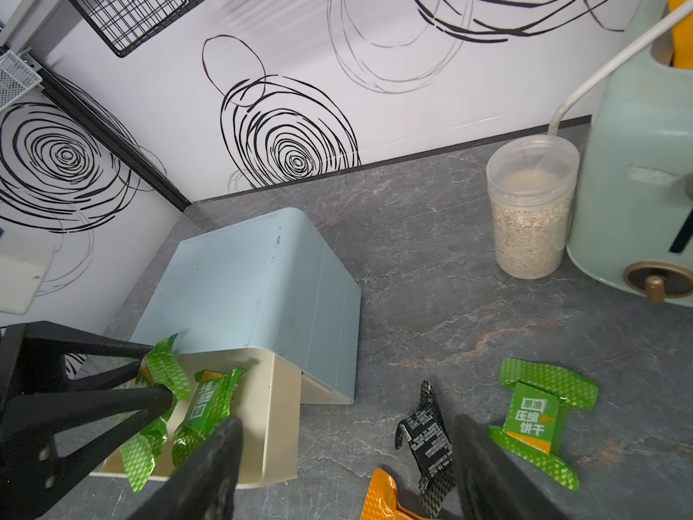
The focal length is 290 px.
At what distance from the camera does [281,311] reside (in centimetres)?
22.3

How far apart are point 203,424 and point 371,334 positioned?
0.194m

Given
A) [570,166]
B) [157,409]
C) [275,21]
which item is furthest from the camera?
[275,21]

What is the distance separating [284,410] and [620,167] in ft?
0.890

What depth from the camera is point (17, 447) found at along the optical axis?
141 millimetres

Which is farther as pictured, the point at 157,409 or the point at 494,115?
the point at 494,115

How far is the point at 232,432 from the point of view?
86 millimetres

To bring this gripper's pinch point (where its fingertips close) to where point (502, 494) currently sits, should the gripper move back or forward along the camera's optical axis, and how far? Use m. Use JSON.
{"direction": "back", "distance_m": 0.030}

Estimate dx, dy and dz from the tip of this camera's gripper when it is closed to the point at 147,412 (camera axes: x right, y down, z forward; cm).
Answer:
(-13.2, 4.3, 9.7)

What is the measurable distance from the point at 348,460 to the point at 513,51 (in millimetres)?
519

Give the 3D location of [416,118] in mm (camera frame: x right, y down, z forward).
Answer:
(121, -228, 501)

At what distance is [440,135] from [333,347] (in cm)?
40.1

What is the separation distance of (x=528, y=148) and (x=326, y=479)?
1.129 ft

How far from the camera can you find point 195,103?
23.70 inches

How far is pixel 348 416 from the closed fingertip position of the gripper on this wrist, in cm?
24.5

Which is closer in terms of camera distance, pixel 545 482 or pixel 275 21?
pixel 545 482

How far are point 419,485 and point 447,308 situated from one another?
0.161m

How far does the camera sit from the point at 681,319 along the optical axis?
0.239 meters

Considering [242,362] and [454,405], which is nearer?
[242,362]

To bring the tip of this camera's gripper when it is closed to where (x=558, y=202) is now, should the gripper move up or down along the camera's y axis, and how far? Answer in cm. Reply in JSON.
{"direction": "up", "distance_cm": 9.3}

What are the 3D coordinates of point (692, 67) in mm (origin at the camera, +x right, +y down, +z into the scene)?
(226, -117, 189)

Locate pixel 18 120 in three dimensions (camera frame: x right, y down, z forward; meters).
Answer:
(-0.669, -0.266, 0.593)

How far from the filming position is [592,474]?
0.216 meters

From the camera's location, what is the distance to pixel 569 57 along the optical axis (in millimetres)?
385

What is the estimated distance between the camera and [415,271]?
0.377m

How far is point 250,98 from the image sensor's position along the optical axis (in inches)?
22.17

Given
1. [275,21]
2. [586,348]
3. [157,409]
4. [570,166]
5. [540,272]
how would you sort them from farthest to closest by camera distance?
[275,21] → [540,272] → [586,348] → [570,166] → [157,409]
